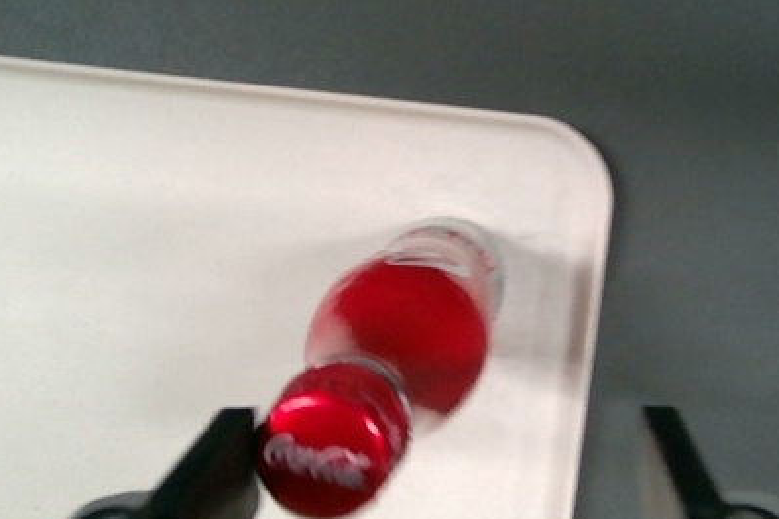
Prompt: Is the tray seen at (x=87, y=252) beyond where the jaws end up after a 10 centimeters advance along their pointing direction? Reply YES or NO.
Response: YES.

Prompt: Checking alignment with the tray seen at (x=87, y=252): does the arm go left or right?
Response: Left.

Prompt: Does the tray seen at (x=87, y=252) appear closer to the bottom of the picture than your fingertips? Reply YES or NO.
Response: NO.

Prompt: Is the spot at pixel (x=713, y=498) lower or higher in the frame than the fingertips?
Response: Lower.

